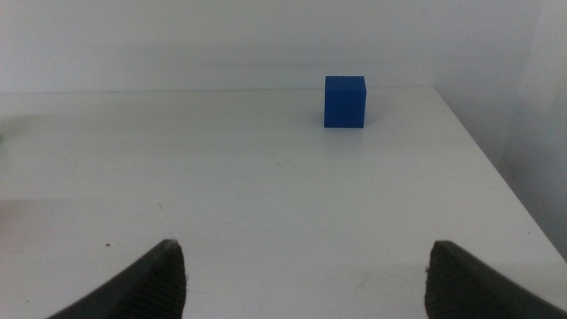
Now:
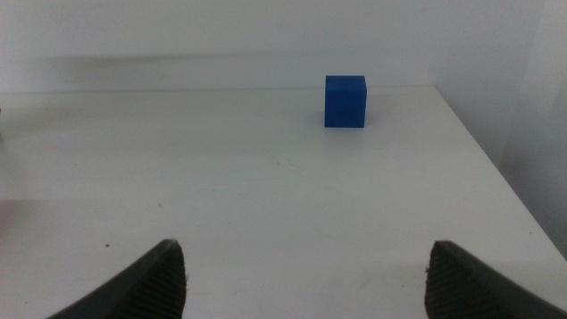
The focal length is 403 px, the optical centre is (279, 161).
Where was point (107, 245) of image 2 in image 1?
[108, 244]
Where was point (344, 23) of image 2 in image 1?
[343, 24]
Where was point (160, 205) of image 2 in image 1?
[160, 205]
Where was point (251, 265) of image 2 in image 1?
[251, 265]
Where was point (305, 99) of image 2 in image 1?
[305, 99]
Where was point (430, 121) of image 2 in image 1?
[430, 122]
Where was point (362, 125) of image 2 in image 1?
[361, 125]
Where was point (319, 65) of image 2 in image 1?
[318, 65]
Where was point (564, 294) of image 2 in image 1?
[563, 294]
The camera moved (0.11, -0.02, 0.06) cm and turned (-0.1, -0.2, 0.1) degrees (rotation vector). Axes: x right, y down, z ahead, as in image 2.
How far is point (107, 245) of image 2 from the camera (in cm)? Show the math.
Match in image 1: (108, 244)
Lens distortion: small
With the camera's turn undone = (108, 244) rotated by (0.1, 0.2, -0.1) degrees = (110, 243)
Disparity in x = 110 − 107 = 3 px, too small to triangulate
Depth ≈ 34.2 cm
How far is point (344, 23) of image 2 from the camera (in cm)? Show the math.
Match in image 1: (343, 24)
Lens distortion: small
With the camera's turn undone = (343, 24) rotated by (0.1, 0.2, -0.1) degrees = (344, 23)
Disparity in x = 344 − 344 = 0 px, too small to triangulate
Depth ≈ 59.0 cm
